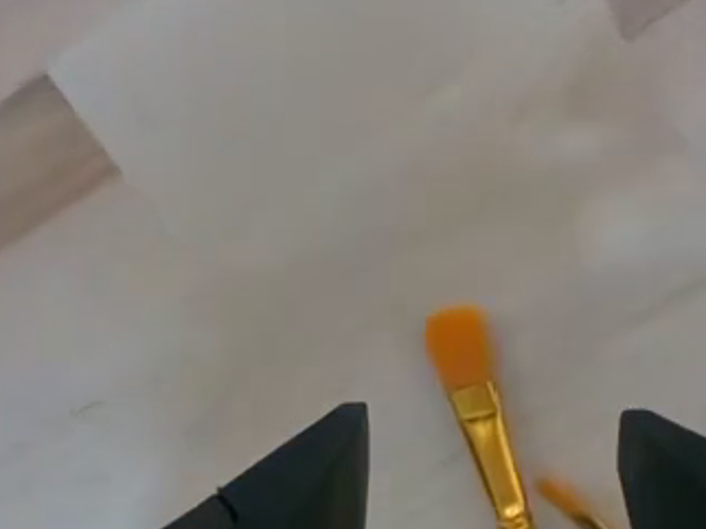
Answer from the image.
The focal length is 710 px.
I need to move sideways to line up with the brush at <457, 328>, and the move is 0.5 centimetres left.
Counting only the direction the gripper points, the brush at <457, 328> is ahead of the jaw tips by 4.1 centimetres.
